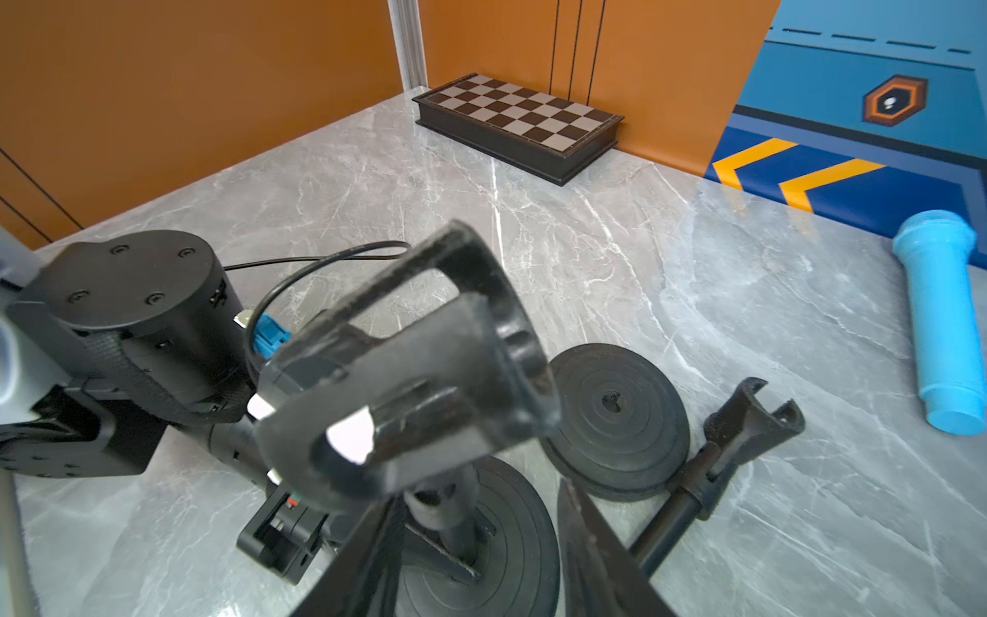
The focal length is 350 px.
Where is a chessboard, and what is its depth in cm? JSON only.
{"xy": [540, 131], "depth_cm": 49.8}
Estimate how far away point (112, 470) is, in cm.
18.7
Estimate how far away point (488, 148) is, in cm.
53.4
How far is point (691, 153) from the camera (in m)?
0.505
